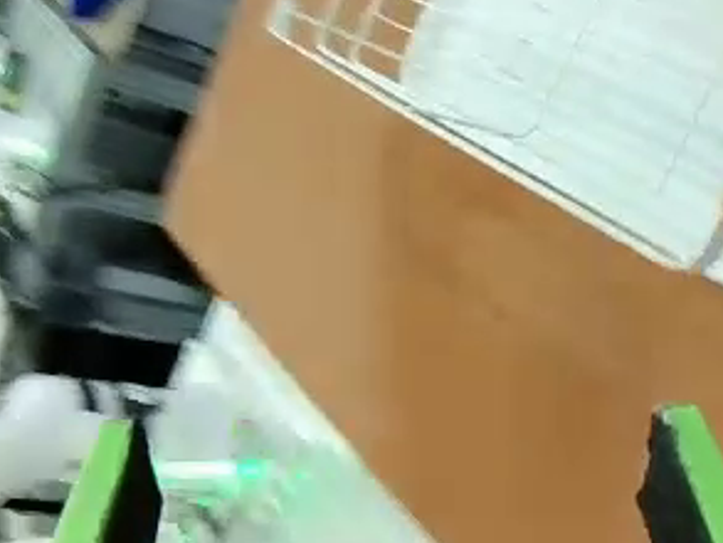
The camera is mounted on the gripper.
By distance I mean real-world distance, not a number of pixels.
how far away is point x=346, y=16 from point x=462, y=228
The distance from point x=462, y=228 to point x=346, y=16 is 10.3 inches.
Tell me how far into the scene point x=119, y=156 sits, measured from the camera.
Along the camera's viewing axis, point x=119, y=156 is 70.4 inches out.
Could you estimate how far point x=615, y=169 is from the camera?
In this image, the depth of point x=615, y=169 is roughly 21.7 inches.
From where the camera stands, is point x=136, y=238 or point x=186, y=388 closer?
Between point x=136, y=238 and point x=186, y=388, the lens is nearest to point x=186, y=388.
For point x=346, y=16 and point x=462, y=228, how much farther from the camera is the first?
The depth of point x=346, y=16 exceeds that of point x=462, y=228 by 5.2 inches.
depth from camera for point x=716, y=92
Point x=716, y=92 is at a depth of 19.5 inches.
